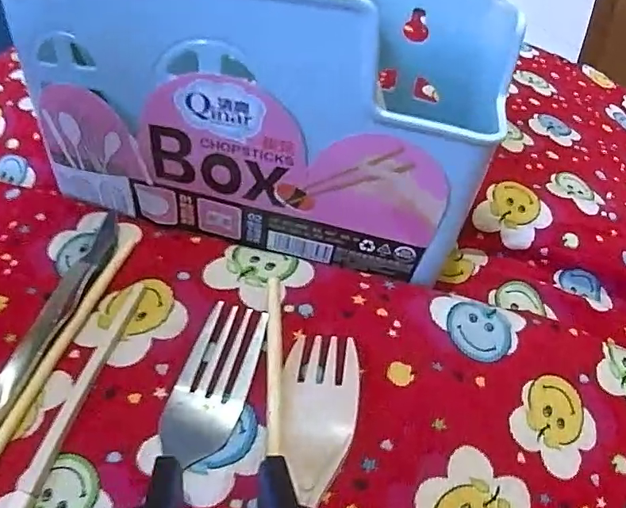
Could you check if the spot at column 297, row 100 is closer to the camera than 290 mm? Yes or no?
yes
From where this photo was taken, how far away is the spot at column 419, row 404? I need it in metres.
0.154 m or so.
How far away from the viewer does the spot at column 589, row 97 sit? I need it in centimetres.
About 35.2 cm.
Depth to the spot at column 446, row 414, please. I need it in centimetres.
Somewhere near 15.3 cm.
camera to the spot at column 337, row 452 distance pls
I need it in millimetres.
It's 135 mm away.
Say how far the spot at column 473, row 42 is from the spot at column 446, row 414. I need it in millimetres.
Best guess: 140 mm.
